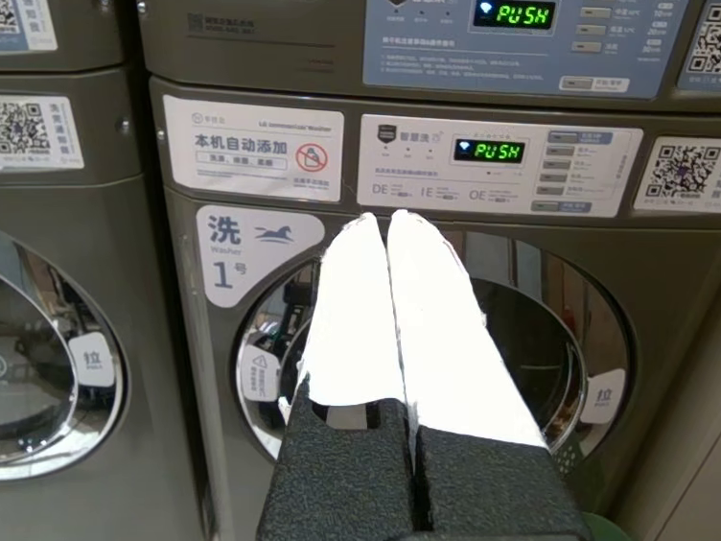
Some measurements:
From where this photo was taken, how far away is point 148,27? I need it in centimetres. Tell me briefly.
It's about 60.4 centimetres away.
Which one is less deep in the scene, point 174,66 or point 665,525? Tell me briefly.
That would be point 174,66.
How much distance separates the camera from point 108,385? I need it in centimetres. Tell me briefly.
Close to 91.4 centimetres.
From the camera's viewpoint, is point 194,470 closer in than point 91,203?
No
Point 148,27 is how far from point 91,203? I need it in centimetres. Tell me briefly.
It's about 23.5 centimetres.
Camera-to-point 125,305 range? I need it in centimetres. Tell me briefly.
Somewhere near 83.5 centimetres.
